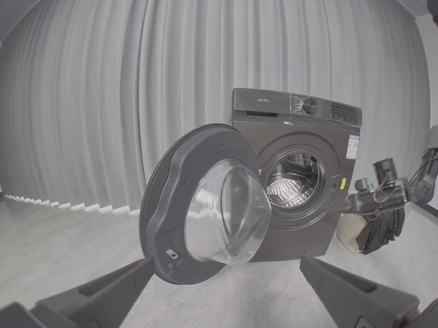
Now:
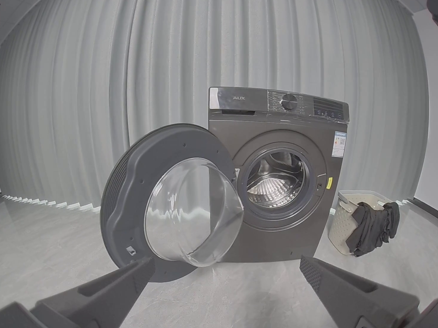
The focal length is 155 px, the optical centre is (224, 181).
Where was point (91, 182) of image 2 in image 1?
[98, 182]
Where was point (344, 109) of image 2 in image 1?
[358, 113]
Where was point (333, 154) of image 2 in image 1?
[347, 156]
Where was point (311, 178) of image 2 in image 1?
[326, 179]
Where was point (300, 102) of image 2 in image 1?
[319, 107]
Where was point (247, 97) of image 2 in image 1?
[271, 100]
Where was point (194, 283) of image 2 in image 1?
[212, 283]
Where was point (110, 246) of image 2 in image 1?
[149, 249]
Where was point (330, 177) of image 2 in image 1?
[344, 178]
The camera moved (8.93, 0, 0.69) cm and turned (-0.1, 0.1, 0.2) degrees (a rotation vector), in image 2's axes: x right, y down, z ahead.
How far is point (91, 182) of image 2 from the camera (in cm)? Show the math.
In image 1: (98, 182)
Lens distortion: too large to triangulate
Estimated depth ~ 114.6 cm
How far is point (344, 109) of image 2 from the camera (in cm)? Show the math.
In image 1: (358, 113)
Lens distortion: too large to triangulate
Estimated depth ~ 51.5 cm
